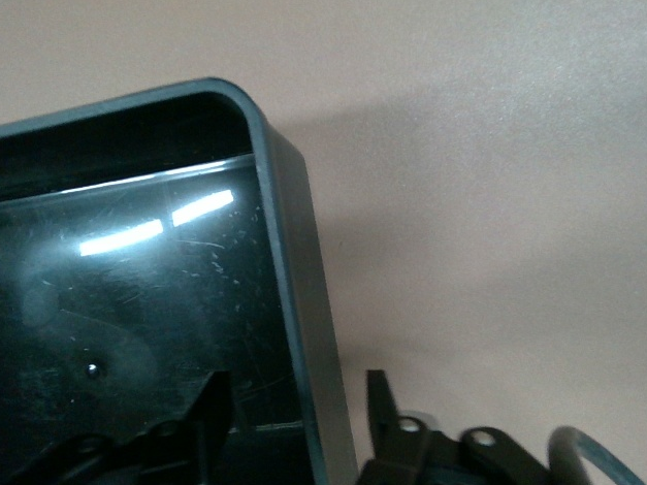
Input: Is the box at x=147, y=303 more than 40 centimetres from where the picture was taken?
Output: no
Input: 40 centimetres — is the spot at x=86, y=329 closer than that to the camera?
Output: yes
Input: How far is the spot at x=226, y=295 from where the picture was taken? No need to be exact.
Output: Somewhere near 22 centimetres.
Input: What's the depth to the spot at x=374, y=288? No need to be exact.
Output: 21 centimetres or so.
Input: Could you check if the spot at x=558, y=349 is closer to the camera than 41 centimetres?
Output: yes
